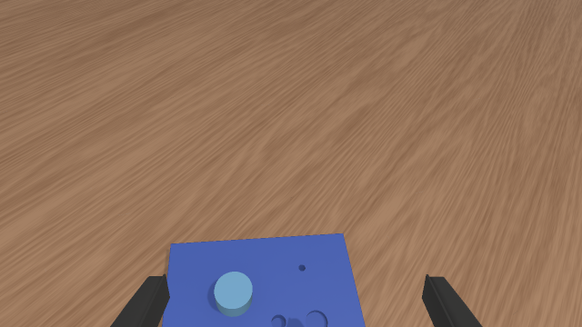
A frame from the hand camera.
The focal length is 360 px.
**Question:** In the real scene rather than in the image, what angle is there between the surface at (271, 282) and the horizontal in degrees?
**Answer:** 0°

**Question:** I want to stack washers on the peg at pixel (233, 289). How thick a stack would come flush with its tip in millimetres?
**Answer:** 15 mm

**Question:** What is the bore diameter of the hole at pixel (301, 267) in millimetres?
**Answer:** 5 mm

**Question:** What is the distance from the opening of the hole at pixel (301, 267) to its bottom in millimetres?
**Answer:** 8 mm

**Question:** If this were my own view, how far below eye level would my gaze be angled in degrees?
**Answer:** 49°

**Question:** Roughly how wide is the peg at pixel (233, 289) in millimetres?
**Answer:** 24 mm

